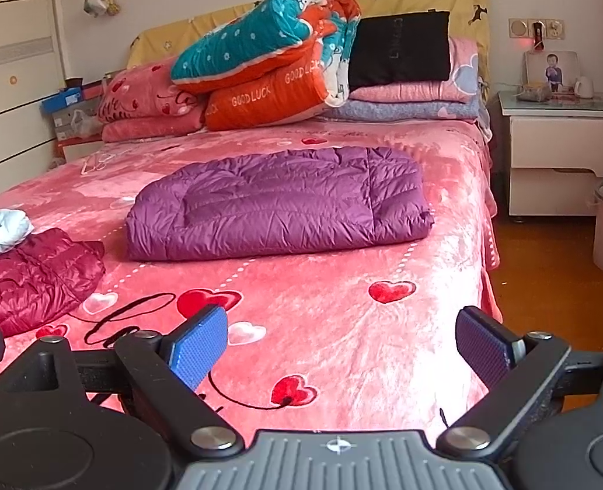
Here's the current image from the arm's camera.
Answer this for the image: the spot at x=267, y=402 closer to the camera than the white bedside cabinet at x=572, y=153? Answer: Yes.
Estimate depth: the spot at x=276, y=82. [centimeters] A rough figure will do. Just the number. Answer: 141
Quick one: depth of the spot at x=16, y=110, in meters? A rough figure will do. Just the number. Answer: 2.18
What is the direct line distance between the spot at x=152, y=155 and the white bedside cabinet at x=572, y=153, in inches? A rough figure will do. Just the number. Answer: 60
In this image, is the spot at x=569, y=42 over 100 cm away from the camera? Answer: Yes.
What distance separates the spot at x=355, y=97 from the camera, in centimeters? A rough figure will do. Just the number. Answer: 144
